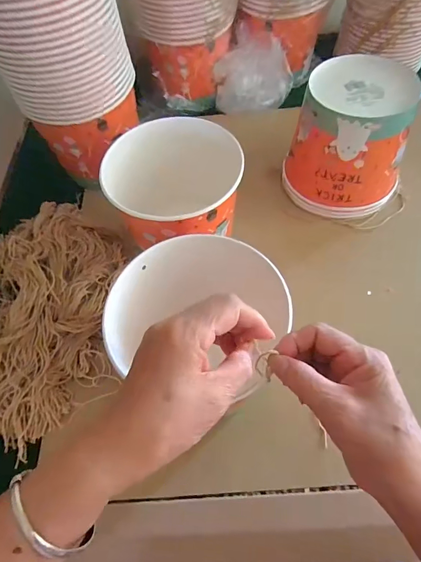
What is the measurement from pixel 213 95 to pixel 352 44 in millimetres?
274

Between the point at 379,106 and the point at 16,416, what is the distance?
0.535 m

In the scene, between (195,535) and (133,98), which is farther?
(133,98)

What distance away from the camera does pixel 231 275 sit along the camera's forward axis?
0.356 m

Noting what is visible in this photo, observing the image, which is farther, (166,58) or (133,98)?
(166,58)

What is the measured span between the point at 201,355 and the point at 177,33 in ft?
1.854

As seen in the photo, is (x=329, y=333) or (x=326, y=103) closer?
(x=329, y=333)

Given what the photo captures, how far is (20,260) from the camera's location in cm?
46.9

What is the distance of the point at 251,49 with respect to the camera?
25.25 inches

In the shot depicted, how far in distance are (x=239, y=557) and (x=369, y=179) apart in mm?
488

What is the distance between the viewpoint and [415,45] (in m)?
0.672

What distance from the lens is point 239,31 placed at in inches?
24.76

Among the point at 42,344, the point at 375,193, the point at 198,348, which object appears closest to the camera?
the point at 198,348

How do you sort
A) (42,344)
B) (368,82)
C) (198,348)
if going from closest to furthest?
(198,348), (42,344), (368,82)

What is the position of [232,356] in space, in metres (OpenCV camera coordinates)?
(0.015, 0.052, 0.256)

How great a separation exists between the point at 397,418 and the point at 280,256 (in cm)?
69.5

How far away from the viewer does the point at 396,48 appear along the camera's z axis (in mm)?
657

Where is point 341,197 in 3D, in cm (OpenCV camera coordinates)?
(17.9, -11.4, 50.8)

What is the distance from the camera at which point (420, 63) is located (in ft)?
2.352

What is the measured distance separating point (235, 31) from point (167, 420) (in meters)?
0.653

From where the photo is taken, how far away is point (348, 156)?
0.453 meters

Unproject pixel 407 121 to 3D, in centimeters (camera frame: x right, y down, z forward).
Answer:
(22.9, -18.5, 43.3)

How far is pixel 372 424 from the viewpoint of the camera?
23.4 cm
